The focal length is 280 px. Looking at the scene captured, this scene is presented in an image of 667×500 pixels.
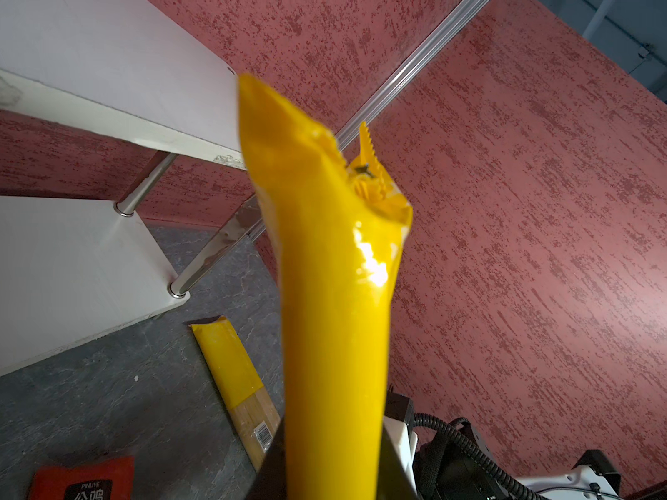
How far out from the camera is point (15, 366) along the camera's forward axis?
26.5 cm

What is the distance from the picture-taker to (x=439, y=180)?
736 millimetres

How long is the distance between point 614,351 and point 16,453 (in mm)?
966

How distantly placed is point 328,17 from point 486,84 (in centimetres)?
44.0

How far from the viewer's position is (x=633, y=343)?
59.4 cm

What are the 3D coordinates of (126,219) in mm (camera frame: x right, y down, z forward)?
(-345, -47, 464)

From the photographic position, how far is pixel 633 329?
595 mm

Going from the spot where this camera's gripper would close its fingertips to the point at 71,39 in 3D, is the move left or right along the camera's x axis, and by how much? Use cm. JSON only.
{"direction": "left", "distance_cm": 13.0}

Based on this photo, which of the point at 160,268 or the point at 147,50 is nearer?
the point at 147,50

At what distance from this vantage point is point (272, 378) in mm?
607

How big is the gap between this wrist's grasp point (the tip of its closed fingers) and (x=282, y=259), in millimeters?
65

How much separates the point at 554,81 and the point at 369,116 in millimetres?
431

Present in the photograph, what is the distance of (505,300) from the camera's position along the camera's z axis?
2.227 ft

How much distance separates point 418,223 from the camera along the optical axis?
75.3 cm

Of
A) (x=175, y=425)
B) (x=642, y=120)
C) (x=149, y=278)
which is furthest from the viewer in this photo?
(x=642, y=120)

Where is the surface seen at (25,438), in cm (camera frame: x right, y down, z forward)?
(-31.5, 18.0, 28.3)

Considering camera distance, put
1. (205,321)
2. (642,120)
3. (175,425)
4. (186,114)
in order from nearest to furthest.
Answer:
(186,114)
(175,425)
(205,321)
(642,120)

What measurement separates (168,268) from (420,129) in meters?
0.672

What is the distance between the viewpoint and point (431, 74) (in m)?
0.747

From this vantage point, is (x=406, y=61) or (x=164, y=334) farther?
(x=406, y=61)

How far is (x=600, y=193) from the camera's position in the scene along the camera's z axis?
0.617 metres

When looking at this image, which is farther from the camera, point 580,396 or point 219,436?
point 580,396

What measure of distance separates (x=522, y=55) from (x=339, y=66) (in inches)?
17.53

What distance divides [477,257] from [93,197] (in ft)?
2.679

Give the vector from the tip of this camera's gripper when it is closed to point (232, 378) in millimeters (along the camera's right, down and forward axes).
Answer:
(-177, 163, 403)

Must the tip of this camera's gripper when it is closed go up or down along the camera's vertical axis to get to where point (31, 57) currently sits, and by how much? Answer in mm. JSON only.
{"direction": "up", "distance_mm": 122}

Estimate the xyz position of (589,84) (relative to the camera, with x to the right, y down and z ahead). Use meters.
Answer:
(0.564, -0.341, 0.626)
